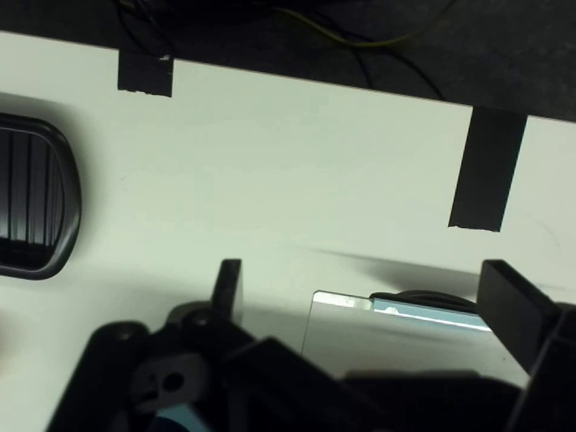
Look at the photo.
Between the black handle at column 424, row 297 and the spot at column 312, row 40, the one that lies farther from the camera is the spot at column 312, row 40.
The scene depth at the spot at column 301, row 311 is 18.3 inches.
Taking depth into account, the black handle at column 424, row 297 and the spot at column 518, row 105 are 36.4 inches apart.
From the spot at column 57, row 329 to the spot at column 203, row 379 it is 16.9 inches.
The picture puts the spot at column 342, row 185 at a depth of 16.8 inches.
